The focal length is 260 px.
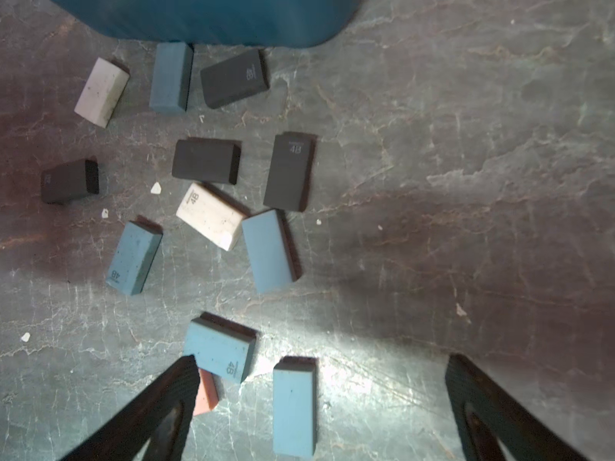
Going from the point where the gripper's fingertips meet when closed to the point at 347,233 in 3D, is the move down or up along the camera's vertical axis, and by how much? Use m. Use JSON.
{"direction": "up", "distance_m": 0.047}

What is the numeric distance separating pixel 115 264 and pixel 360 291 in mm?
172

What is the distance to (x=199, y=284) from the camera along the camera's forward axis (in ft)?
0.61

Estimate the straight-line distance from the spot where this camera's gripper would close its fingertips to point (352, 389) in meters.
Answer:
0.07

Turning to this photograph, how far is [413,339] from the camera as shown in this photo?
14.9 centimetres

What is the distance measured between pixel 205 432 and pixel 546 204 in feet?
0.81

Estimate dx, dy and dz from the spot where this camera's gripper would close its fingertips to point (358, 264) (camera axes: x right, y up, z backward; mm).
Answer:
(26, 30, -63)

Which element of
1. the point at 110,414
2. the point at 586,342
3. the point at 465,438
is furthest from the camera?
the point at 110,414

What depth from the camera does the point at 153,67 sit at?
206 mm

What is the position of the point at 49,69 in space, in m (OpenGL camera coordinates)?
(-0.223, 0.130, -0.234)

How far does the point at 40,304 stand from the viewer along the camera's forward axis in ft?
0.72

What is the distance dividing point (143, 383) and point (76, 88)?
228 mm

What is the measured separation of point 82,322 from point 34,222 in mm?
92

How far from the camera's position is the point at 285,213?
0.567 ft

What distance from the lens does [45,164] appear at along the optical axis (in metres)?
0.23

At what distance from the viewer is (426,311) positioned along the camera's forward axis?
14.8 cm

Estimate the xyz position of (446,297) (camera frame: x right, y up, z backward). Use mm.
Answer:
(80, -36, -145)

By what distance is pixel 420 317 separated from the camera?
14.8 centimetres

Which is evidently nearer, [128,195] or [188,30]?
[188,30]

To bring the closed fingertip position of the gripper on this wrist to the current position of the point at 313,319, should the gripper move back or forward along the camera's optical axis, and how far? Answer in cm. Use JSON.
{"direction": "forward", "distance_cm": 6.8}

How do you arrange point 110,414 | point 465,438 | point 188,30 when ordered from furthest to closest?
point 110,414 → point 188,30 → point 465,438

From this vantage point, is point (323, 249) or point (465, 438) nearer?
point (465, 438)

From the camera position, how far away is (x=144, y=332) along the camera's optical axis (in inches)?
7.65

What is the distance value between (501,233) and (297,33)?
6.35 inches

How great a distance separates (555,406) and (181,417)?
0.18 metres

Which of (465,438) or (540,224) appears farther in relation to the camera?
(540,224)

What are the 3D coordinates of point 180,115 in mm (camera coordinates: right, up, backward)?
(-94, 80, -197)
